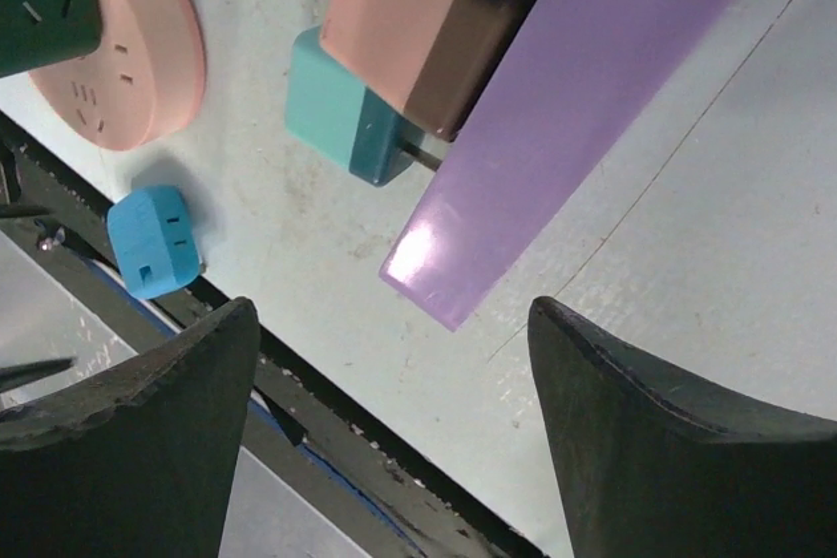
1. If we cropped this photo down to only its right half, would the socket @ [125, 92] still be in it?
no
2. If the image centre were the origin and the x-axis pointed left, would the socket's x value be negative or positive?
positive
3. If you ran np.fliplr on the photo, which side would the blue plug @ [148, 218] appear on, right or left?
right
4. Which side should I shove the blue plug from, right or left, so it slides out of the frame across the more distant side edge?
left
